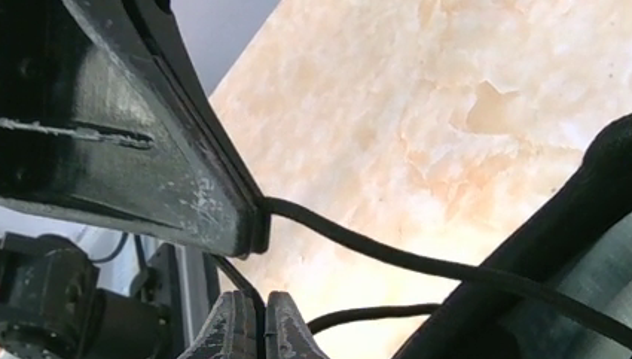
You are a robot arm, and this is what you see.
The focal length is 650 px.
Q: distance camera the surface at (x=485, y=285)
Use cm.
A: Approximately 18.9 cm
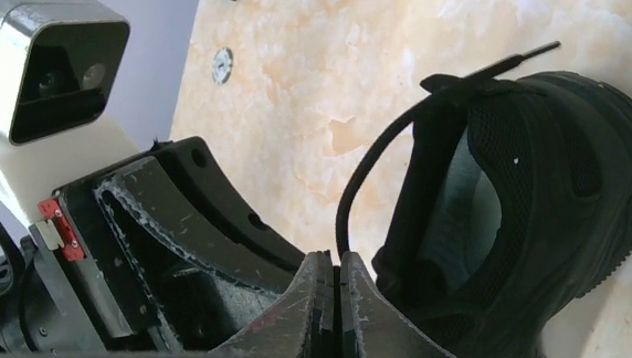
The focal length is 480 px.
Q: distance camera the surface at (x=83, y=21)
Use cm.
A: Approximately 14.5 cm
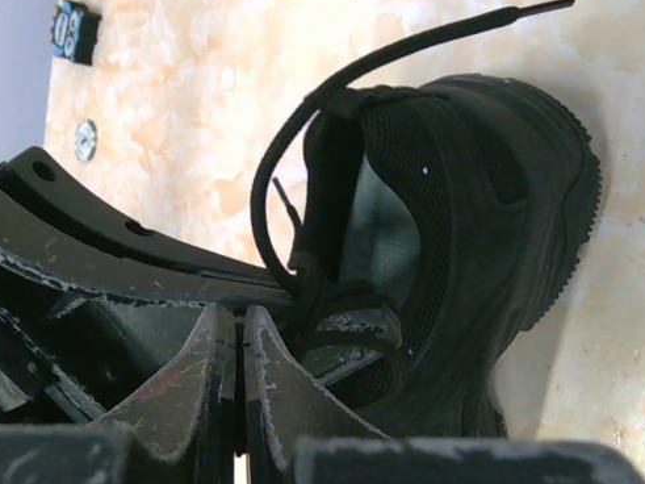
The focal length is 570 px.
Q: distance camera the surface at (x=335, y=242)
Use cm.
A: Approximately 19.5 cm
